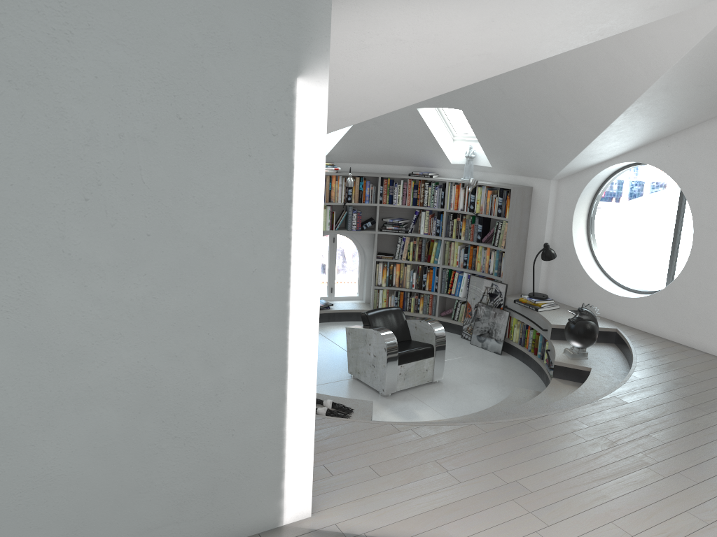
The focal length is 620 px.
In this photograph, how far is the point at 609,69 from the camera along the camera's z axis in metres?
4.78

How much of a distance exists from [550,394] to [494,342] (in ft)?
6.55

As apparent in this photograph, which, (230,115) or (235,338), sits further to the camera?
(235,338)

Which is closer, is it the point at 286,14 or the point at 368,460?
the point at 286,14

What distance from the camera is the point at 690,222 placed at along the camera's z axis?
127 feet

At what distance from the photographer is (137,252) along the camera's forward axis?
251 cm

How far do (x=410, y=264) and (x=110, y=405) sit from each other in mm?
6253

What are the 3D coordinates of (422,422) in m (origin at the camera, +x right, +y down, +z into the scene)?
(0.52, 1.41, 5.07)

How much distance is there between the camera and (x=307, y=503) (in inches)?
126

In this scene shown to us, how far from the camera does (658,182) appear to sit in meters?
34.2

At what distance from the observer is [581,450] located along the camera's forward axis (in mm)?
4055

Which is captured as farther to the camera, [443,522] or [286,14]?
[443,522]

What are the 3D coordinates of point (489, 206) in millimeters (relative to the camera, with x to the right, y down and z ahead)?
(1650, -545, 7801)

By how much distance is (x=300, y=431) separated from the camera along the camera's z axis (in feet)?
10.1

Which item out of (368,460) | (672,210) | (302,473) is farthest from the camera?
(672,210)

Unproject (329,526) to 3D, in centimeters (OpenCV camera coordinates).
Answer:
(-15, 141, 317)

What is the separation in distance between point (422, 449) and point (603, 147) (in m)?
3.87

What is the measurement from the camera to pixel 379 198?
329 inches

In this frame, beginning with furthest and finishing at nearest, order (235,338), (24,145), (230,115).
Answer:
(235,338) > (230,115) > (24,145)

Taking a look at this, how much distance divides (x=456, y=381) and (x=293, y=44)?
16.2 feet

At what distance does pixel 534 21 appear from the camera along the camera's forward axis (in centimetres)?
336

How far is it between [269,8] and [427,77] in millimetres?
1505

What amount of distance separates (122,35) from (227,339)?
133 cm
